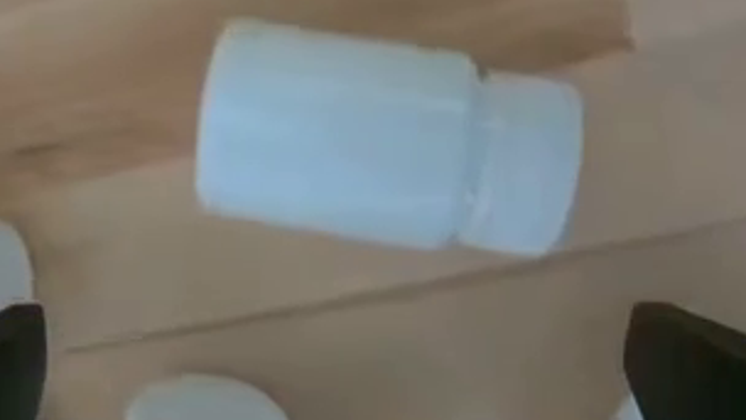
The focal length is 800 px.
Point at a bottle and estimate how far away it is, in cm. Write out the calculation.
Location: (371, 143)
Edges: (203, 112), (576, 174)
Size in pixels = sqrt((576 - 203)^2 + (174 - 112)^2) = 378 px
Actual size: about 6.9 cm
Depth = focal length * actual size / size in pixels = 800 * 6.9 / 378 = 14.6 cm
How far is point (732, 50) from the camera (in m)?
0.17
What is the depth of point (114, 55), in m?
0.19
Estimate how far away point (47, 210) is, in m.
0.20
